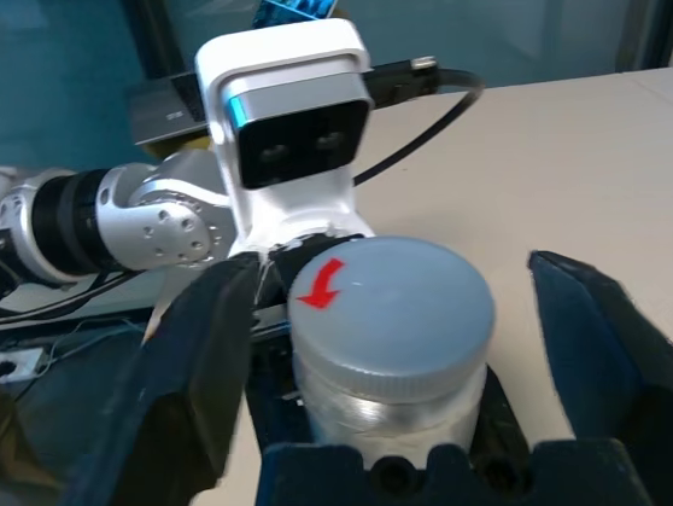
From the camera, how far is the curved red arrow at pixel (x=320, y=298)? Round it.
About 13 centimetres
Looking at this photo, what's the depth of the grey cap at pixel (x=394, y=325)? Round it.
About 12 centimetres
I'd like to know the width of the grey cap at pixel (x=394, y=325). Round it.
About 5 centimetres
